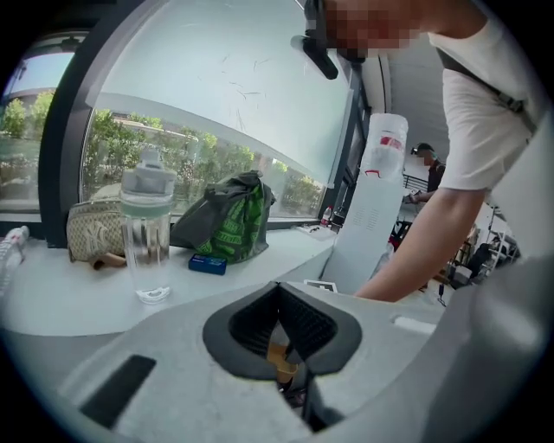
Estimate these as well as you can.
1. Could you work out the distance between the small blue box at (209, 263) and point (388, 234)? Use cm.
86
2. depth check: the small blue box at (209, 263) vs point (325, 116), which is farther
point (325, 116)
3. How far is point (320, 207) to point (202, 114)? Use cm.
132
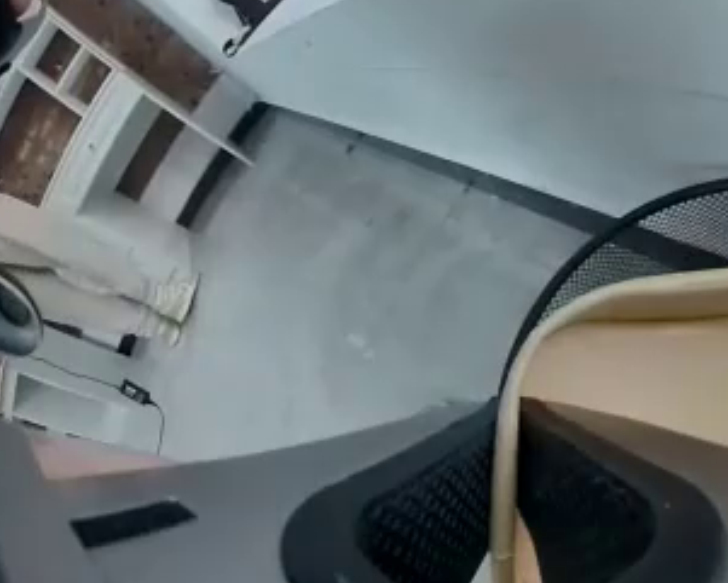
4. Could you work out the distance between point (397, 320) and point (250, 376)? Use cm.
52
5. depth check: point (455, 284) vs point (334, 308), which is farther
point (334, 308)
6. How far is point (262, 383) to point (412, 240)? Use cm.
53
